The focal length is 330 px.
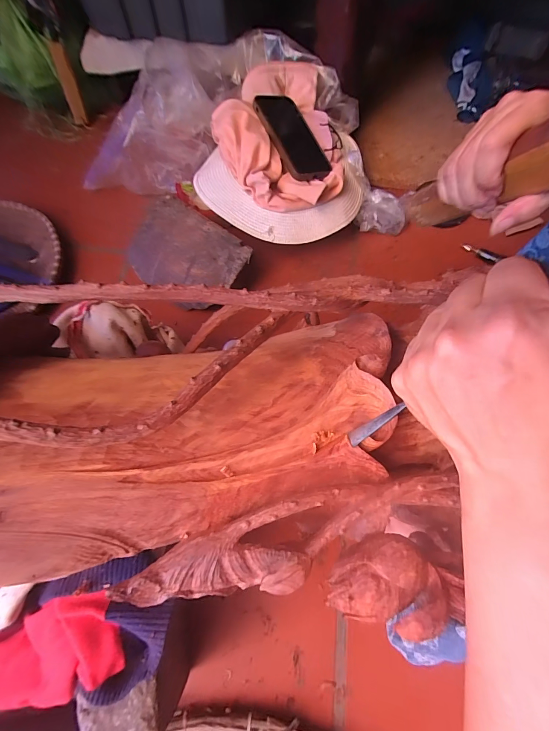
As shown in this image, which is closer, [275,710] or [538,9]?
[275,710]

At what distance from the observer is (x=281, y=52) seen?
608mm

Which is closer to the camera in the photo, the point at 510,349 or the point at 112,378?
the point at 510,349

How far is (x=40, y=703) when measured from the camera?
0.257 meters

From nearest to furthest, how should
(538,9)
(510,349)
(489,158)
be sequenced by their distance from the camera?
(510,349)
(489,158)
(538,9)

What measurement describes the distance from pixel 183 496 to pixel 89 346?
9.39 inches

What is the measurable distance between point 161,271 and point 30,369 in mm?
370

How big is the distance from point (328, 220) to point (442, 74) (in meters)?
0.686

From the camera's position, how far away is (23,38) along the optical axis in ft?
2.022

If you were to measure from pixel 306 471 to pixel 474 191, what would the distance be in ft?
0.781

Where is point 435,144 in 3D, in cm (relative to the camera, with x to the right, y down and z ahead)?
(35.1, -48.2, 72.7)

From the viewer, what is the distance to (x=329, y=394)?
242 mm

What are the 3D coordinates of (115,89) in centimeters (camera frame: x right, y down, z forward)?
(-36.3, -62.8, 75.7)

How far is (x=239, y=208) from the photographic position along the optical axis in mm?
530

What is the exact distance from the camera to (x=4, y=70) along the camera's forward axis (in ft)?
2.065

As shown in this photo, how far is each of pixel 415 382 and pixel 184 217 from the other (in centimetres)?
50.0

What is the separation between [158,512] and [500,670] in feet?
0.577

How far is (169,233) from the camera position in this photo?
0.541 m

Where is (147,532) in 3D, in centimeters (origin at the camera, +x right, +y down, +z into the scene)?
(-7.5, 9.9, 19.7)

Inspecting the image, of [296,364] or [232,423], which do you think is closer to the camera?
[232,423]

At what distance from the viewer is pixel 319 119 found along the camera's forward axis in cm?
57.7

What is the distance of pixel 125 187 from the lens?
0.624m

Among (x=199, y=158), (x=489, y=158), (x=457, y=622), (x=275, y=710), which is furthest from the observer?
(x=199, y=158)
